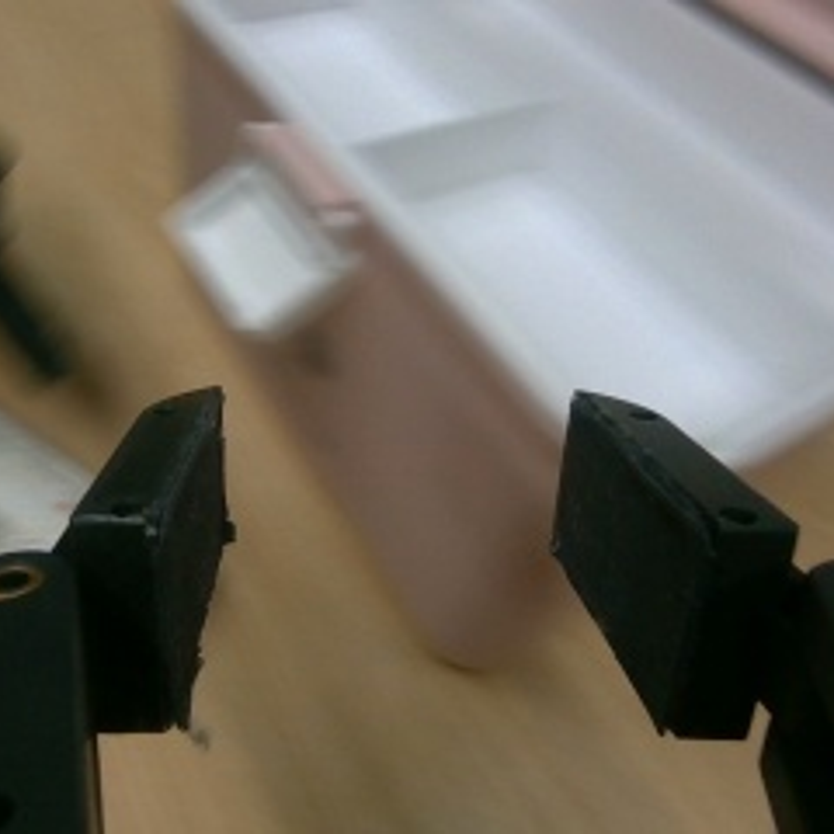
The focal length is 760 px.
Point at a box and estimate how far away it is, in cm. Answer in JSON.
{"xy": [536, 199], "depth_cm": 22.1}
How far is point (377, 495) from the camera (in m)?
0.233
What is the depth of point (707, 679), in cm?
7.4
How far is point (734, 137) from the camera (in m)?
0.245
